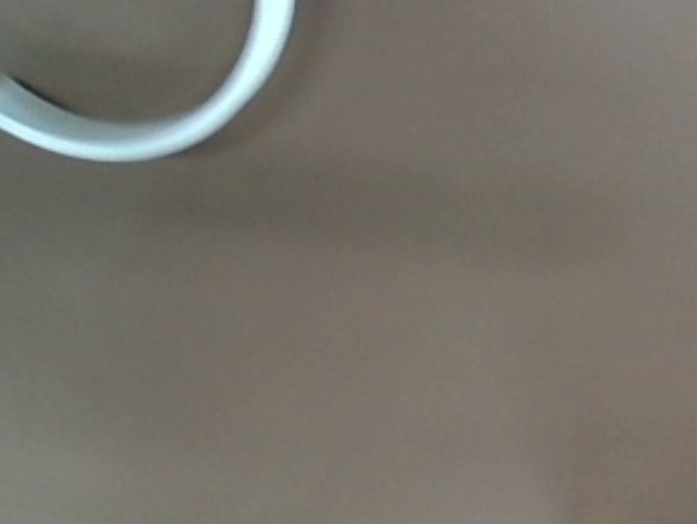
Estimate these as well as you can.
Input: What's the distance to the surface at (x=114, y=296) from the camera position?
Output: Around 488 mm.
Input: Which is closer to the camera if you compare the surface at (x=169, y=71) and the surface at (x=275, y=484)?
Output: The surface at (x=169, y=71).
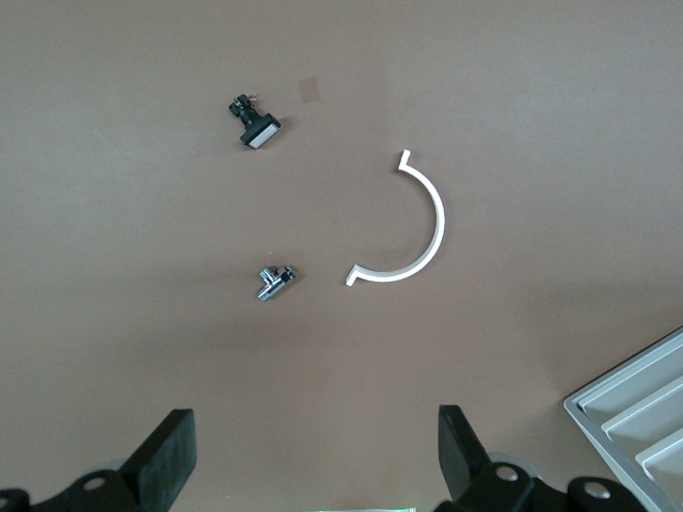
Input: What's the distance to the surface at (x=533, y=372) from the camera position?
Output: Around 598 mm.
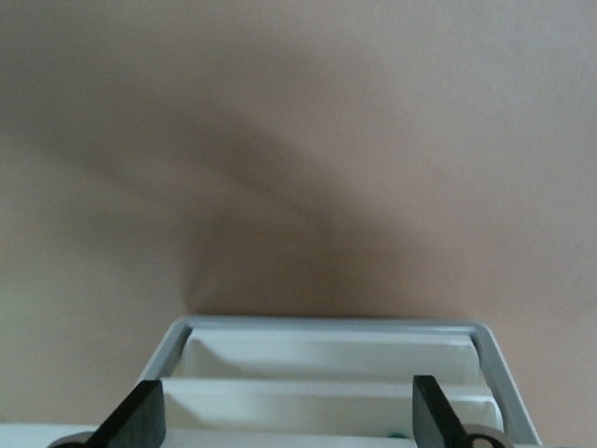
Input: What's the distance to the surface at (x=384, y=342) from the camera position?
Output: Around 362 mm.
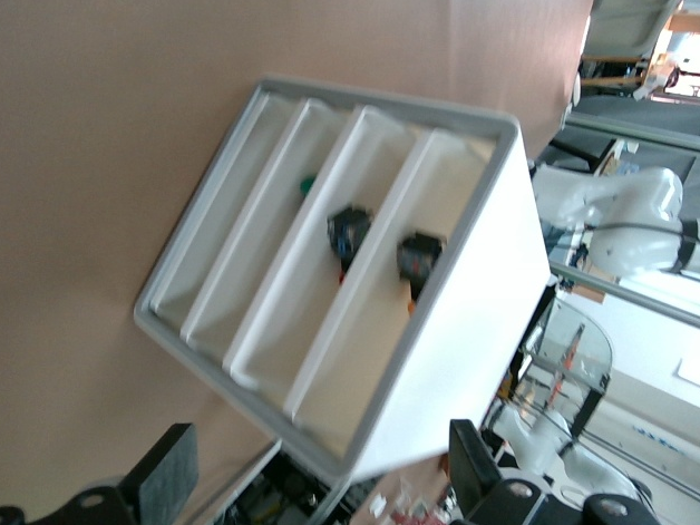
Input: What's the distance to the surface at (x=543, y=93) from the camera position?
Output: Around 1176 mm.
